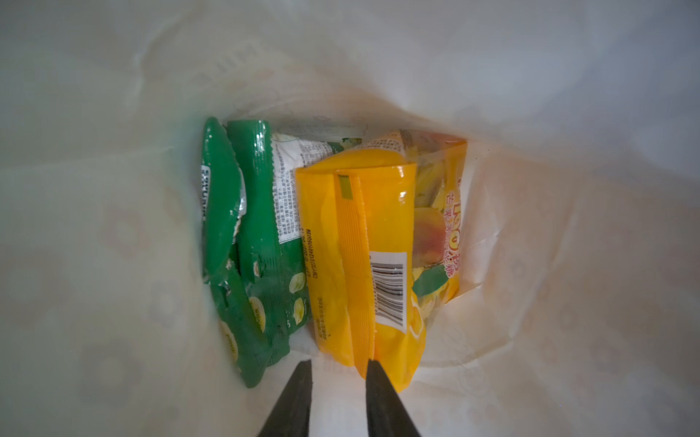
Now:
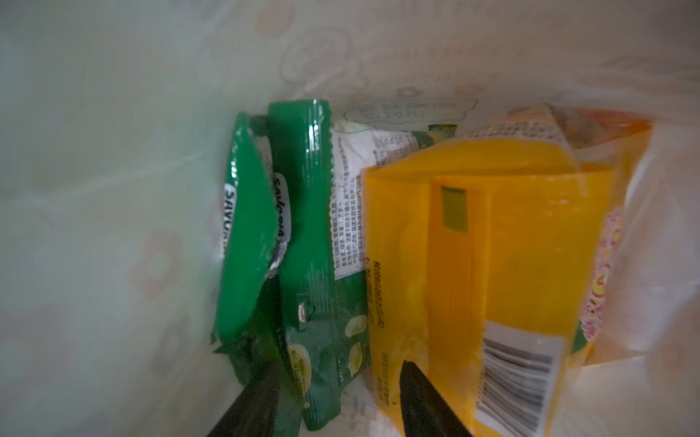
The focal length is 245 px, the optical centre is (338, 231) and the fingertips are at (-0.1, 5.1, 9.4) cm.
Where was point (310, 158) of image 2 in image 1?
[258, 156]
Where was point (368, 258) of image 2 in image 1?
[302, 228]
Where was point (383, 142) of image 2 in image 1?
[307, 148]
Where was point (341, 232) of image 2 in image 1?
[281, 210]
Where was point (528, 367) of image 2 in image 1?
[392, 273]
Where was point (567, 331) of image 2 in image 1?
[407, 248]
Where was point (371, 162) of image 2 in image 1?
[299, 162]
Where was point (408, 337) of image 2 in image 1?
[332, 278]
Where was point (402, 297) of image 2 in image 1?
[326, 250]
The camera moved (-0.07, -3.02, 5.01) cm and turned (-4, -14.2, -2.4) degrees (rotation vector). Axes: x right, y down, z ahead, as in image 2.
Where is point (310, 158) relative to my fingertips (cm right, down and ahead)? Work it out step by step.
Match in image 1: (258, 156)
Lens distortion: small, but non-square pixels can throw off triangulation
Estimated depth ≈ 8.5 cm
Right of the camera = (x − centre x) × depth / focal length = (310 − 338) × 8.5 / 245 = -1.0 cm
Down from the camera = (y − centre y) × depth / focal length = (158 − 231) × 8.5 / 245 = -2.5 cm
Offset = (right, down, depth) − fingertips = (-1.0, -2.5, 8.5) − (-0.1, 5.1, 9.4) = (-0.9, -7.6, -0.9) cm
Is that point where the fingertips would close? no
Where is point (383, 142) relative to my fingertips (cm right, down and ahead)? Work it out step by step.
Match in image 1: (307, 148)
Lens distortion: small, but non-square pixels can throw off triangulation
Estimated depth ≈ 10.8 cm
Right of the camera ≈ 2.0 cm
Down from the camera ≈ -3.7 cm
Offset = (right, down, depth) − fingertips = (2.0, -3.7, 10.8) − (-0.1, 5.1, 9.4) = (2.1, -8.8, 1.4) cm
Is that point where the fingertips would close? no
